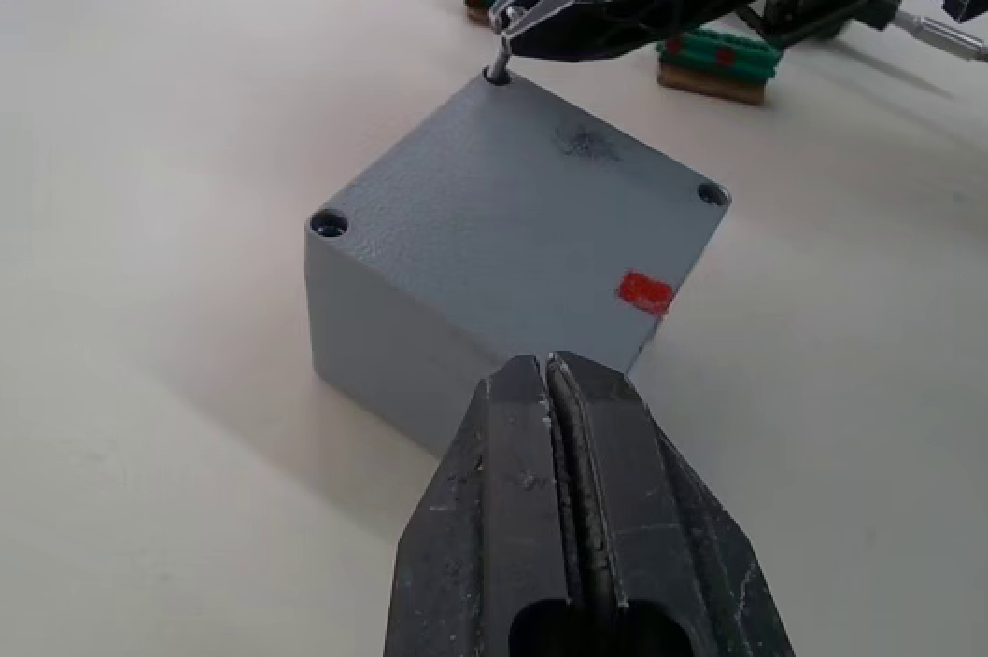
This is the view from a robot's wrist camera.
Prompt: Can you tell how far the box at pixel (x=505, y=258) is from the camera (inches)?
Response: From the lens, the box at pixel (x=505, y=258) is about 6.1 in away.

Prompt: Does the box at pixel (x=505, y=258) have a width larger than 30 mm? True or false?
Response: True

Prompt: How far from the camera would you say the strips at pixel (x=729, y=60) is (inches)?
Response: The distance from the camera to the strips at pixel (x=729, y=60) is 11.2 in.

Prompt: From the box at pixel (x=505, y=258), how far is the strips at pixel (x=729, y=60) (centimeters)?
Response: The distance from the box at pixel (x=505, y=258) to the strips at pixel (x=729, y=60) is 18.2 cm.

